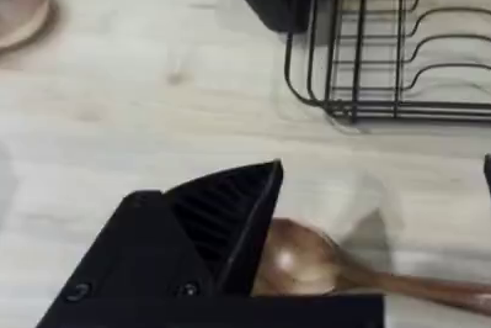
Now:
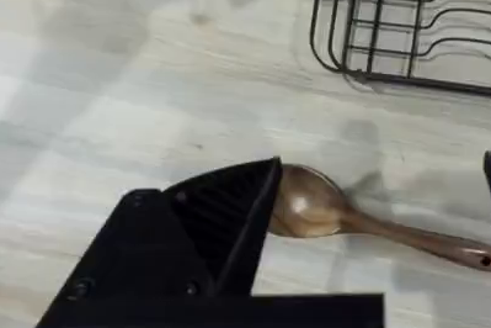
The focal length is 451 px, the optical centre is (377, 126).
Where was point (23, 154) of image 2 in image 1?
out of view
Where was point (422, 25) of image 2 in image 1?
[404, 59]
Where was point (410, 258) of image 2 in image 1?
[419, 313]
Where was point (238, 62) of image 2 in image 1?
[216, 117]
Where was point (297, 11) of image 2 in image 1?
[275, 60]
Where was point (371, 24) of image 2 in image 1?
[351, 64]
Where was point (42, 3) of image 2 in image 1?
[14, 79]
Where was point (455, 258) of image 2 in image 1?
[470, 307]
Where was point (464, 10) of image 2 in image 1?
[445, 37]
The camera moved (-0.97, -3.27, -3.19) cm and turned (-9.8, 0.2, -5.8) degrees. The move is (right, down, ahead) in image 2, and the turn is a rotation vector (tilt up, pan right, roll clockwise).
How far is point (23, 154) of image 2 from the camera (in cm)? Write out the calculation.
In image 1: out of view, so can't triangulate
Depth by eye ~ 45.0 cm
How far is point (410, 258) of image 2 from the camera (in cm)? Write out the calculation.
In image 1: (419, 313)
Lens distortion: small
Without the rotation = (419, 313) rotated by (9.8, -0.2, 5.8) degrees = (401, 231)
Shift in y = 231 - 258 = -27 px
Pixels from centre = 231 - 126 = 105 px
Depth = (focal length * move down - pixels from centre * move ahead) / shift = (451 * (-3.27) - 105 * (-3.19)) / (-27) = (-1474.77 - (-334.95)) / (-27) = -1139.82 / (-27) = 42.2 cm
